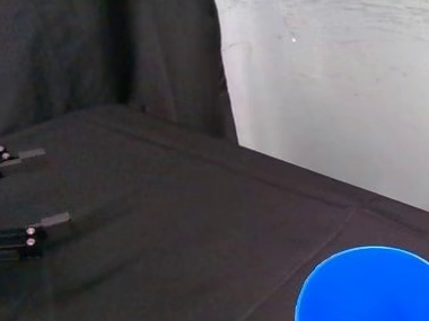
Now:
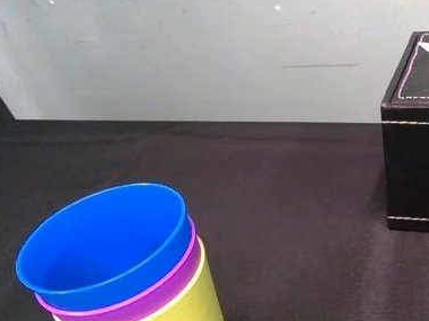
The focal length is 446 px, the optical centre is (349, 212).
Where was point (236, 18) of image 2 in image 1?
out of view
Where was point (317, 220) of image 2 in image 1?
out of view
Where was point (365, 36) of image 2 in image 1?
out of view
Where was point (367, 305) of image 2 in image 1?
out of view
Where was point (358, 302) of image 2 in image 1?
out of view
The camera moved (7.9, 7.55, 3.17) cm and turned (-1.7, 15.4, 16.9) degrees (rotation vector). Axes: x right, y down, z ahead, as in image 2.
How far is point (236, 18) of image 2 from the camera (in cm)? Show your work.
Same point in image 1: out of view, so can't triangulate
Estimated depth ≈ 66.6 cm
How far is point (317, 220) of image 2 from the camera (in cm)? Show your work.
Same point in image 1: out of view, so can't triangulate
Estimated depth ≈ 32.9 cm
